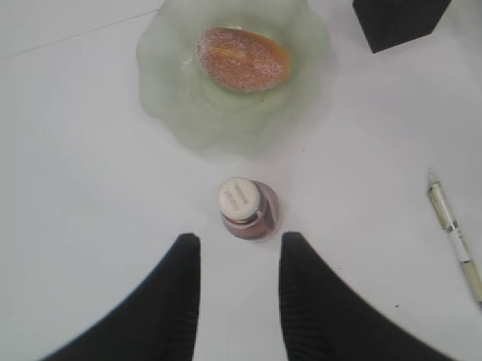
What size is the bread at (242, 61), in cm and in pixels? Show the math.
Real size ≈ 11.1 cm
Edge pixels: (197, 50), (289, 73)
Apparent size = √((289 - 197)² + (73 - 50)²) = 95 px
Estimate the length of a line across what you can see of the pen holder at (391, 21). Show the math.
Real size ≈ 10.0 cm
Edge pixels: (354, 8), (446, 8)
Apparent size = 446 - 354 = 92 px
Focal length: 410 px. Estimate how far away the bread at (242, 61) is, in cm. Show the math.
Depth = focal length × real size / apparent size = 410 × 11.1 / 95 = 47.9 cm
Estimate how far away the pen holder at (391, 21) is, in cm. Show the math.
Depth = focal length × real size / apparent size = 410 × 10.0 / 92 = 44.6 cm
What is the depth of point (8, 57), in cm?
57.8
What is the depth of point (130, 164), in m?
0.510
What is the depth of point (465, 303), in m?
0.417
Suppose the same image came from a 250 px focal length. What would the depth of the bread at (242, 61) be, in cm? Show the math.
Depth = focal length × real size / apparent size = 250 × 11.1 / 95 = 29.2 cm
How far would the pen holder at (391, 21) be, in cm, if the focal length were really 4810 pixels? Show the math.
Depth = focal length × real size / apparent size = 4810 × 10.0 / 92 = 522.8 cm
